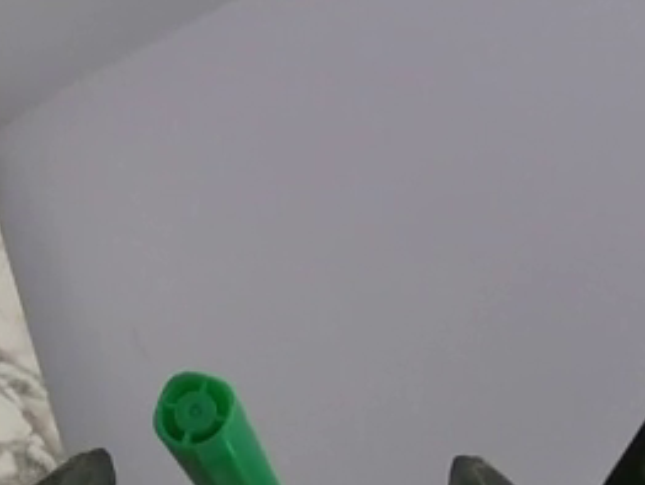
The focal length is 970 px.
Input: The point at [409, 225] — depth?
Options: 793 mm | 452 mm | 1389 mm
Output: 793 mm
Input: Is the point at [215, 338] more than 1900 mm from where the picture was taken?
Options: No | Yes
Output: No
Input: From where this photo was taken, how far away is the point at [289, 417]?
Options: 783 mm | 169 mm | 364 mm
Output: 783 mm
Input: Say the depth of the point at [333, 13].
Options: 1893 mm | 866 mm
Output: 866 mm
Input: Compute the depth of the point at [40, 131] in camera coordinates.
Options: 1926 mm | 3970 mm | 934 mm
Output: 934 mm
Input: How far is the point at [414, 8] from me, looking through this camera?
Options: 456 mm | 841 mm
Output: 841 mm
